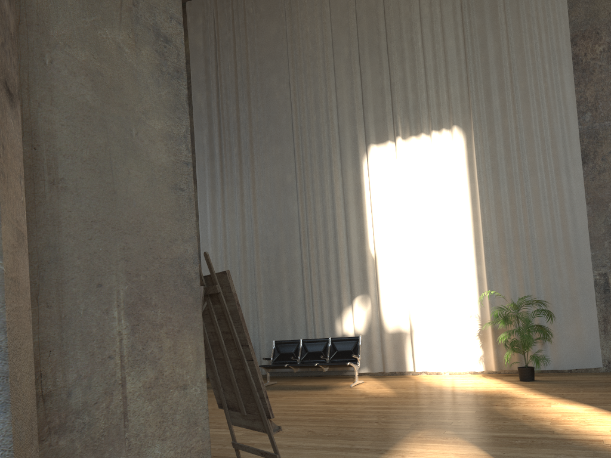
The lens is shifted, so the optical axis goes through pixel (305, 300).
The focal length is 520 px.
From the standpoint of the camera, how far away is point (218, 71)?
11723mm

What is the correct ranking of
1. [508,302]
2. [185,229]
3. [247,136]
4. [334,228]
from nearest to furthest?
1. [185,229]
2. [508,302]
3. [334,228]
4. [247,136]

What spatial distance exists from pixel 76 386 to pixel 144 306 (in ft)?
1.69

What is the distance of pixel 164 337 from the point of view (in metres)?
2.61

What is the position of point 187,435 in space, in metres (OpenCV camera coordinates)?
(-0.61, 0.70, 2.71)

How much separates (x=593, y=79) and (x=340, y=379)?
21.9 feet

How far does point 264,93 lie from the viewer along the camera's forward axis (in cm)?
1115

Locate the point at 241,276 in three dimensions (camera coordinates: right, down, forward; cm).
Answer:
(-137, -51, 1133)

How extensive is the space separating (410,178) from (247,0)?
5504 mm

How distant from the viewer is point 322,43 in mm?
10541

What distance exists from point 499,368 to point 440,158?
152 inches

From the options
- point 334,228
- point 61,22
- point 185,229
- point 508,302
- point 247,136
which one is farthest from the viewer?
point 247,136

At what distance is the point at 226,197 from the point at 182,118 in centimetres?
883

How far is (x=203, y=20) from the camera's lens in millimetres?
11872

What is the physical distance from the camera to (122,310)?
2382mm

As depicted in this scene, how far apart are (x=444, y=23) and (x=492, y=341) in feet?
18.8

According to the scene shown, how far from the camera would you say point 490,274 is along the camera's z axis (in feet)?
29.8

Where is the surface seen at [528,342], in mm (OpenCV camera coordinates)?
(3381, 647, 7933)

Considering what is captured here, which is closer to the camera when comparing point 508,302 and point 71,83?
point 71,83

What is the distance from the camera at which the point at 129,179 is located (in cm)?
249

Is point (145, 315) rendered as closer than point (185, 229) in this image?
Yes

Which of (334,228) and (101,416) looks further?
(334,228)

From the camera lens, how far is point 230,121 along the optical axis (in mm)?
11589
